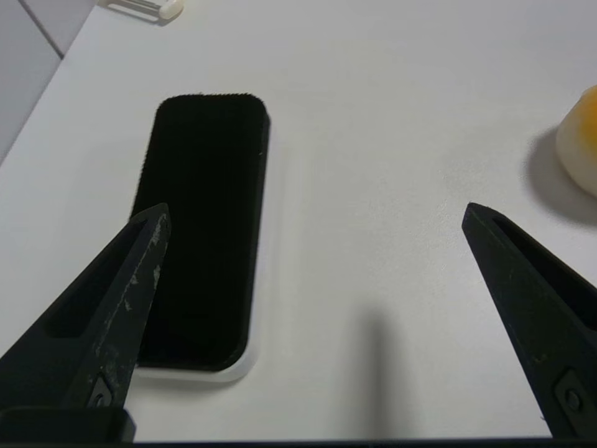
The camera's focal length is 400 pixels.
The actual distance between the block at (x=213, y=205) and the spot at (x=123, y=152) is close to 8.5 cm.
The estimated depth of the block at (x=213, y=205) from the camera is 16.3 cm.
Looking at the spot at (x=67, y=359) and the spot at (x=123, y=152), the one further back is the spot at (x=123, y=152).
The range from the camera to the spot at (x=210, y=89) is 22.9 cm.
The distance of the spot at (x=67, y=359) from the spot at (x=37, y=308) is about 13.9 cm.
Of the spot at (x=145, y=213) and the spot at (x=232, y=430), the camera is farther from the spot at (x=232, y=430).
